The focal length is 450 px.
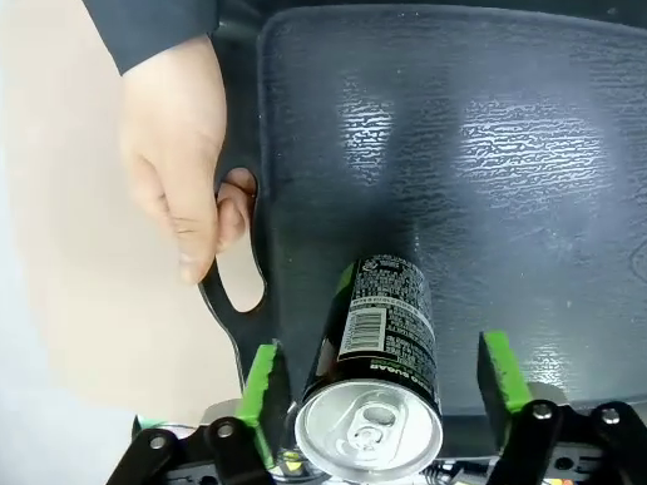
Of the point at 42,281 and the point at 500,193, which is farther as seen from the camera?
the point at 42,281

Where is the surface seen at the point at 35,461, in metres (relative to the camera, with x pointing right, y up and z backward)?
(-1.559, -1.175, -1.890)

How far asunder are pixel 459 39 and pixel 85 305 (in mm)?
531

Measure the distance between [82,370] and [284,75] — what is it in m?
0.533

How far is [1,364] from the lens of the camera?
5.391ft

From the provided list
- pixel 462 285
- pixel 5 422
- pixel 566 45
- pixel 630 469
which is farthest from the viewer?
pixel 5 422

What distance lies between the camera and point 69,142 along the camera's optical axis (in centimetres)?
46.6

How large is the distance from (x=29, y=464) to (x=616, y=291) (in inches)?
107.51

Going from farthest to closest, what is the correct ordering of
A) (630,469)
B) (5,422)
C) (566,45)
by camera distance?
(5,422)
(566,45)
(630,469)

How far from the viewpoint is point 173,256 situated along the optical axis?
0.497 meters

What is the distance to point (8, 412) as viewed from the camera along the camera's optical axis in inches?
69.68

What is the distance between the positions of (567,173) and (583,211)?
3.1 centimetres

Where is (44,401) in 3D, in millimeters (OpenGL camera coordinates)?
(-1261, -715, -1689)

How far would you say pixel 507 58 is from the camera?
0.261 metres

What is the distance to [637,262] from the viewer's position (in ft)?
0.943

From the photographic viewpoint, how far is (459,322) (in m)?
0.315

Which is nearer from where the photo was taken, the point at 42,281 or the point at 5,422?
the point at 42,281

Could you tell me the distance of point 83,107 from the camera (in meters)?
0.450

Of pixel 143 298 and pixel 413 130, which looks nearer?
pixel 413 130

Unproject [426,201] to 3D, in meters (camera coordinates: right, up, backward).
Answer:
(0.070, 0.028, -0.303)

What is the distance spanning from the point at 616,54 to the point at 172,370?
582 mm

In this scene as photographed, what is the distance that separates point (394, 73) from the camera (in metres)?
0.277

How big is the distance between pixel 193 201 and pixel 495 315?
0.222 metres
